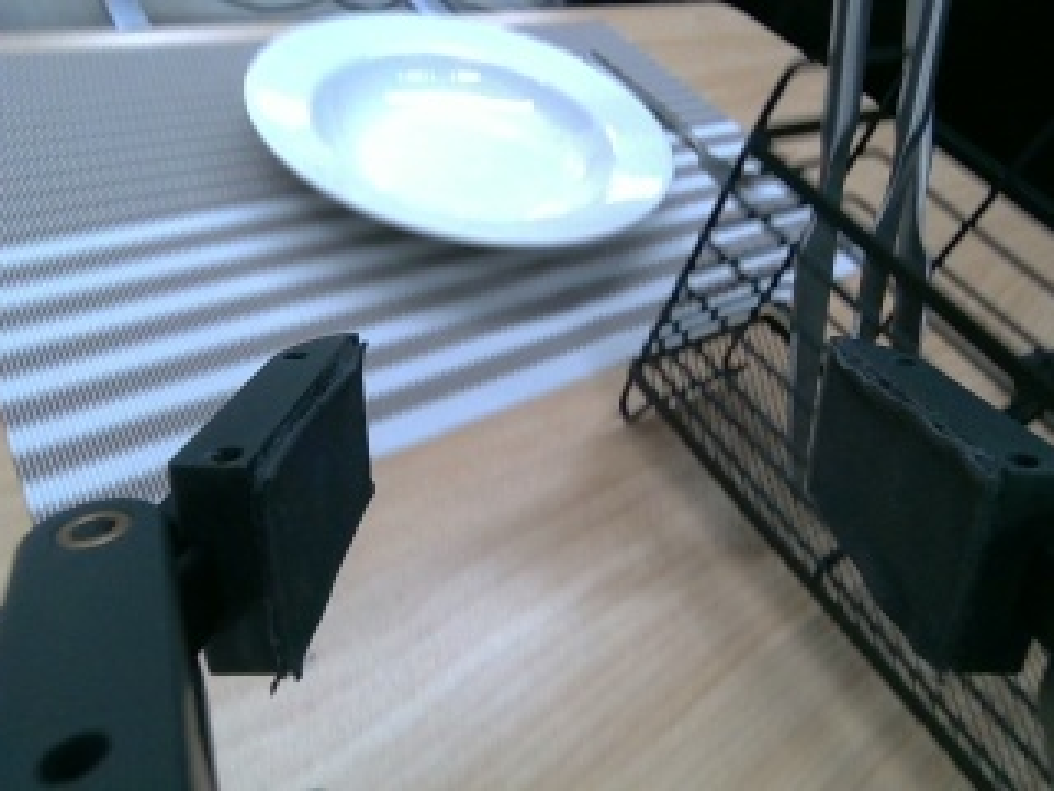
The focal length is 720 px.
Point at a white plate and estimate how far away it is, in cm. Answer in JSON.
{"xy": [446, 123], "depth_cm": 39.3}
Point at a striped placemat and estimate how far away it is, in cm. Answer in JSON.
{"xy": [156, 262], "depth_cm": 29.0}
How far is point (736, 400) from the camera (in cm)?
30.8
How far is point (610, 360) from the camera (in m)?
0.311
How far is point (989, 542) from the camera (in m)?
0.072
